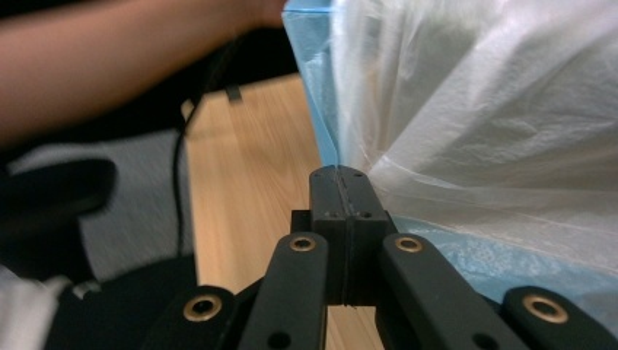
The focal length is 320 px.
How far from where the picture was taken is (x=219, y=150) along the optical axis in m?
0.385

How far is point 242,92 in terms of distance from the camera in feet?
1.609

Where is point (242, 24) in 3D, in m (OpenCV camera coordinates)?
(-0.061, -0.140, 0.294)

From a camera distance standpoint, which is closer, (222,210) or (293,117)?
(222,210)

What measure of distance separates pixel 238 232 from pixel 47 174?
298mm

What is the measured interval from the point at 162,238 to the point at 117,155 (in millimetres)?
538

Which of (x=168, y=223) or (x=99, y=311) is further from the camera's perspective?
(x=168, y=223)

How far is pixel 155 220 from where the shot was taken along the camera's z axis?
106.5cm

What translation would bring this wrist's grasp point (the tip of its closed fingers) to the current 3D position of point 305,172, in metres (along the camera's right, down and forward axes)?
(-0.012, -0.008, 0.228)

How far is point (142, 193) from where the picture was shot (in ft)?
3.751

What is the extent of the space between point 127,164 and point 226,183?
1136mm

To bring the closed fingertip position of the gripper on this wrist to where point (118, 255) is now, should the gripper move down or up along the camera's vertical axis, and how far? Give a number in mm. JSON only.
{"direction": "down", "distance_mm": 247}

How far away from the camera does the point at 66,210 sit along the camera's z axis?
0.370 m

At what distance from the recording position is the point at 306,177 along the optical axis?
1.098ft

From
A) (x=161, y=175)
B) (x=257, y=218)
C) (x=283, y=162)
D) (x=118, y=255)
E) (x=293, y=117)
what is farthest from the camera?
(x=161, y=175)

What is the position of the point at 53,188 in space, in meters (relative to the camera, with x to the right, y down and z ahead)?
(-0.310, 0.018, 0.382)

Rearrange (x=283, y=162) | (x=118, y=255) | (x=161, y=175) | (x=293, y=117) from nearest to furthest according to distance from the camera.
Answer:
1. (x=283, y=162)
2. (x=293, y=117)
3. (x=118, y=255)
4. (x=161, y=175)

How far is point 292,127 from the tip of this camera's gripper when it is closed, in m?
0.303

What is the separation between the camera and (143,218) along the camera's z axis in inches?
42.35

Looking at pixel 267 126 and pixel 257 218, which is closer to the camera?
pixel 257 218

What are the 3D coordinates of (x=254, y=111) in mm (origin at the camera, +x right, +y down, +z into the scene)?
(-76, -88, 445)

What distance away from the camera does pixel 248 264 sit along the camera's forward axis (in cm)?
26.3

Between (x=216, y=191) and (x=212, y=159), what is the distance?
0.057 metres

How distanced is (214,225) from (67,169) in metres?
0.251

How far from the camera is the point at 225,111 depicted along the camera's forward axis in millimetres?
453

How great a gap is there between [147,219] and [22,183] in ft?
2.360
